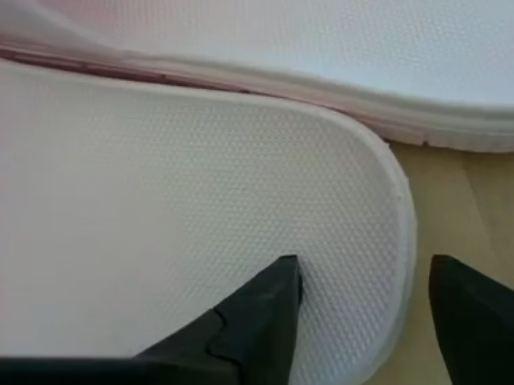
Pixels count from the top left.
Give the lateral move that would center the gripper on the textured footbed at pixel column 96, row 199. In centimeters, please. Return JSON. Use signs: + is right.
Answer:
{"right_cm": -7.6}
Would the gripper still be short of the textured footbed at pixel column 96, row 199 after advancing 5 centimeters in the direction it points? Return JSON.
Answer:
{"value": false}
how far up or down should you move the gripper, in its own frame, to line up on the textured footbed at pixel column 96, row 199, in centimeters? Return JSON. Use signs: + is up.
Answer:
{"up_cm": 1.1}
